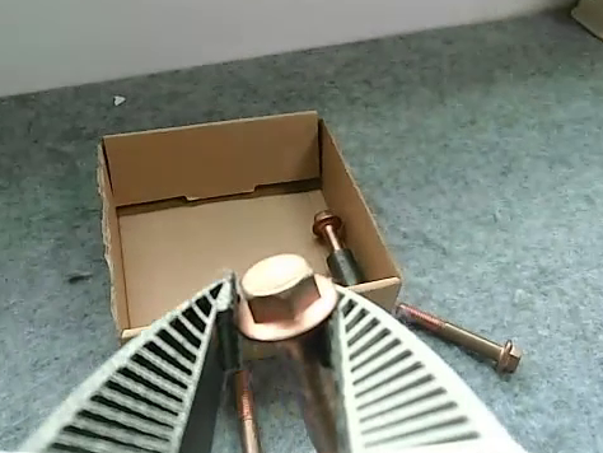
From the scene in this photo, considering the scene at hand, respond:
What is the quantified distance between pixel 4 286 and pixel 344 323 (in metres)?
0.309

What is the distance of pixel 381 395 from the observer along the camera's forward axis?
0.094 meters

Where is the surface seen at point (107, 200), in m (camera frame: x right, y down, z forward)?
(-0.115, -0.016, 0.338)

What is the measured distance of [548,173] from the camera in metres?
0.461

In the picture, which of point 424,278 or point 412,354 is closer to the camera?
point 412,354

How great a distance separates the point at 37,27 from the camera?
44.2 centimetres

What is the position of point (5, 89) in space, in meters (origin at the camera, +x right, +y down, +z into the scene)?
(-0.246, -0.114, 0.469)

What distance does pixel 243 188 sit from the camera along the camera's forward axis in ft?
1.353

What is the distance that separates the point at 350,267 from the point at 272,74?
235 millimetres

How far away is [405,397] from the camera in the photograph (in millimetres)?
93

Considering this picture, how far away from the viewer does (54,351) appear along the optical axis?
12.96 inches

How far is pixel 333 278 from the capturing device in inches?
14.50

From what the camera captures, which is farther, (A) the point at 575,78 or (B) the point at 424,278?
(A) the point at 575,78

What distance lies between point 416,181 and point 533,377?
0.539 feet

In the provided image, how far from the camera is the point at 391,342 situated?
10.5cm

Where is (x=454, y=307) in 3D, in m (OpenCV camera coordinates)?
(0.097, 0.051, 0.371)

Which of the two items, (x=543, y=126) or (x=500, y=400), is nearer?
(x=500, y=400)

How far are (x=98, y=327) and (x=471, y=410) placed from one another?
29.4 centimetres

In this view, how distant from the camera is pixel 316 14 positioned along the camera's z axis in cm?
52.9

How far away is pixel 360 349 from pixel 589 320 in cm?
32.1

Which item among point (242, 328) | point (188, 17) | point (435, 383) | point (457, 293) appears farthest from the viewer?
point (188, 17)

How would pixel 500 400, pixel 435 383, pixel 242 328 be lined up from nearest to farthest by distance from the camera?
pixel 435 383 < pixel 242 328 < pixel 500 400
